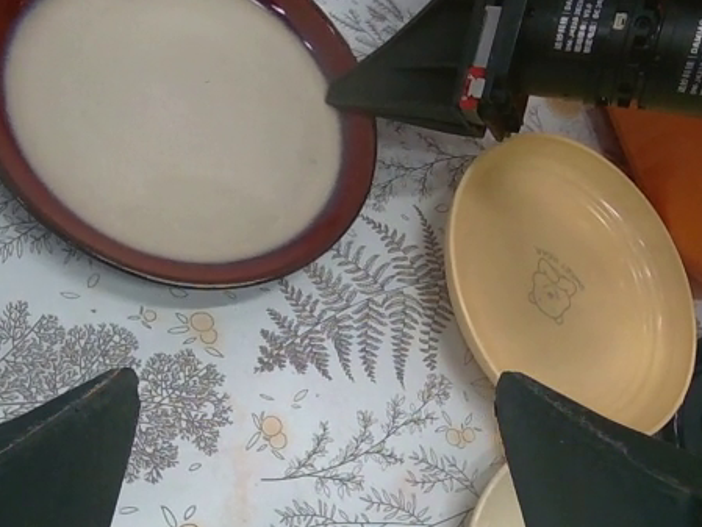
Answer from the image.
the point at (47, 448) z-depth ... 3.9 inches
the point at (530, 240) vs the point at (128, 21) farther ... the point at (530, 240)
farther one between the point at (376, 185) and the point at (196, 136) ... the point at (376, 185)
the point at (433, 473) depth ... 12.5 inches
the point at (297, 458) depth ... 11.3 inches
